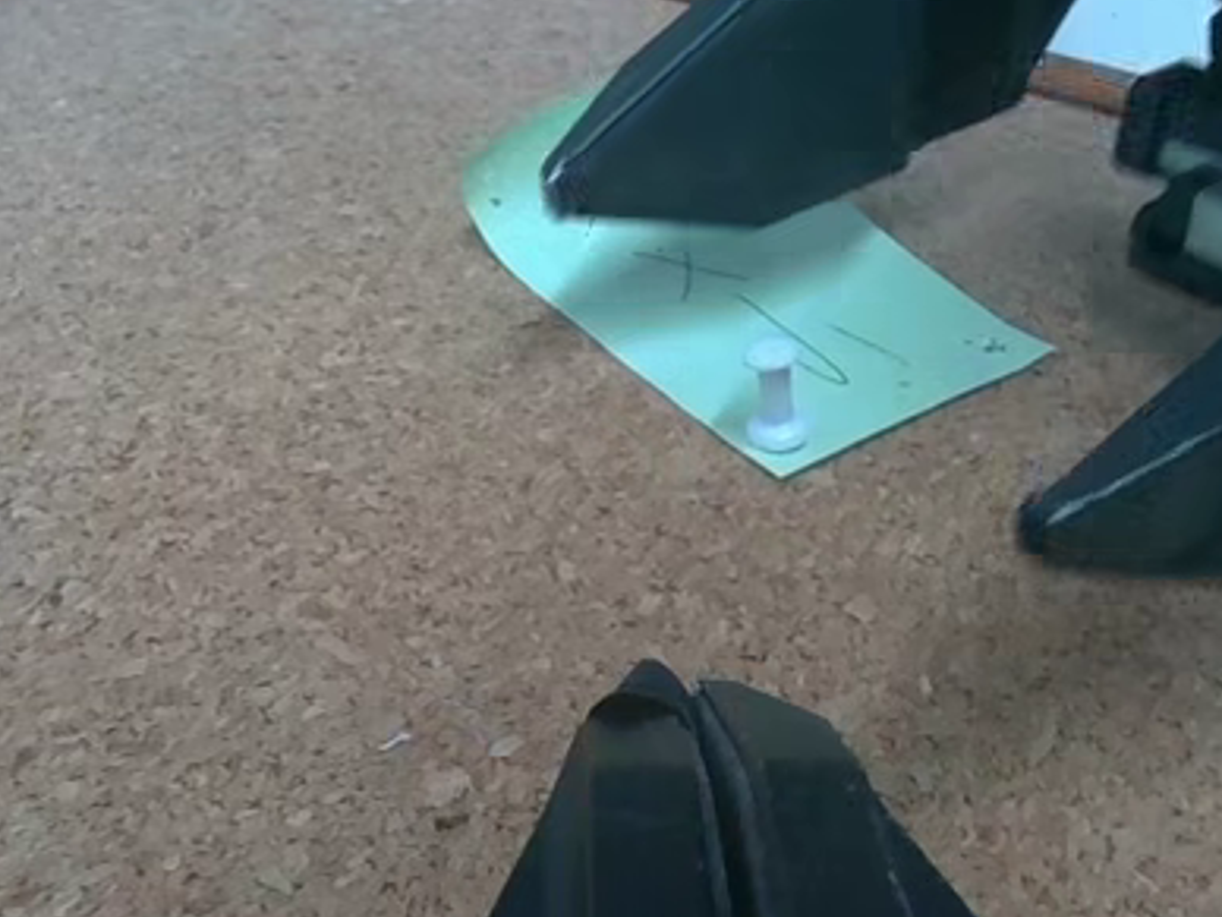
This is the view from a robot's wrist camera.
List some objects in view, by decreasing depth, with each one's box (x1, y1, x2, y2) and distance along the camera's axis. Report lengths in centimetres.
- green paper note: [463, 98, 1049, 479]; 16.5 cm
- white push pin: [746, 337, 806, 454]; 15.0 cm

